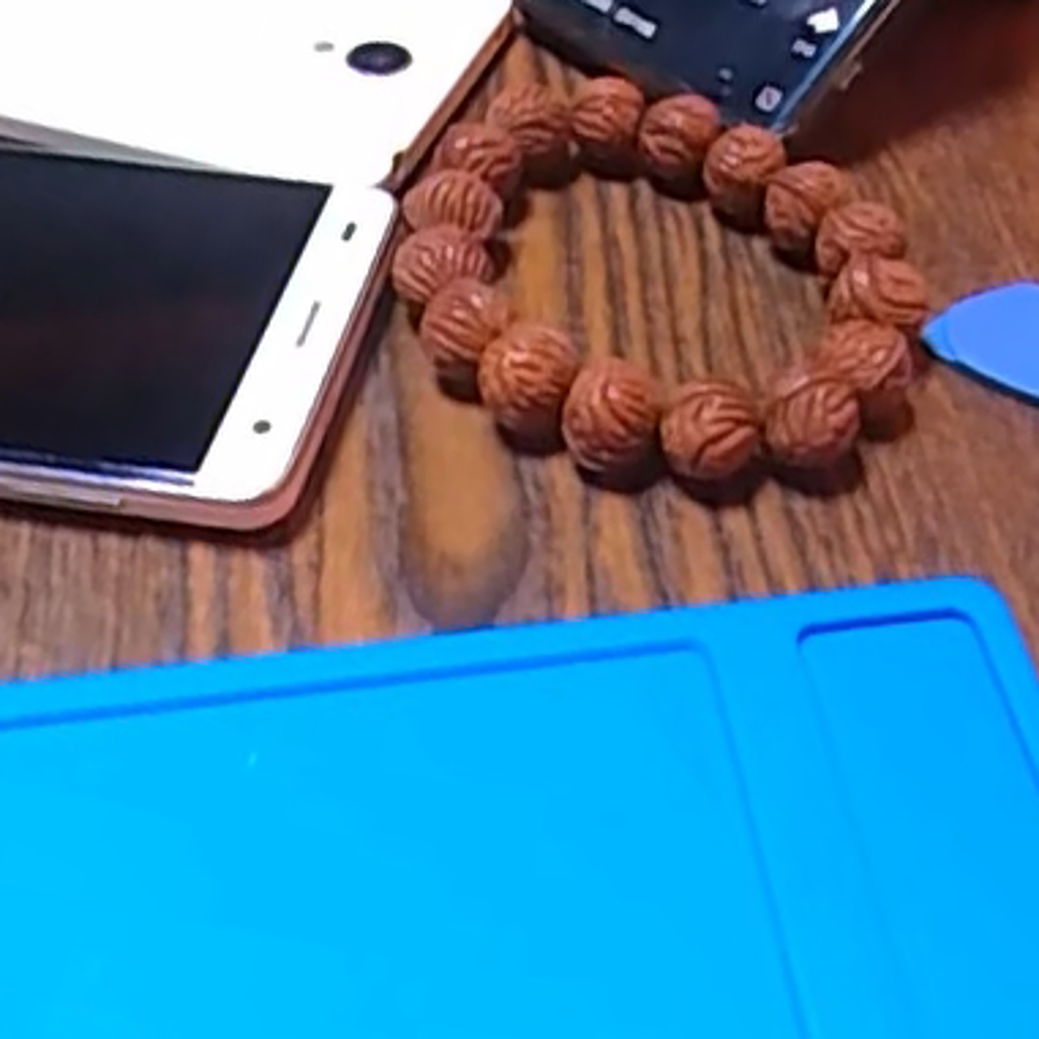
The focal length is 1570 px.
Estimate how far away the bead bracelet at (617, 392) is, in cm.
25.4
